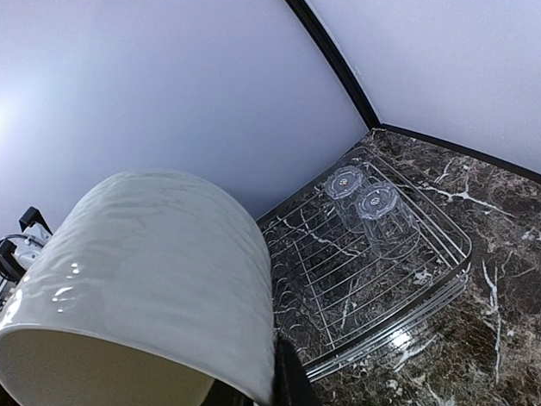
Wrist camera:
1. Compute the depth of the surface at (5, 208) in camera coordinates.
53.6cm
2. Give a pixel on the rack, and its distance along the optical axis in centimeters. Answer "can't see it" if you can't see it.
(338, 279), 48.1cm
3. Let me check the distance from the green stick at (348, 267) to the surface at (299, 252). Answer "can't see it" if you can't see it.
can't see it
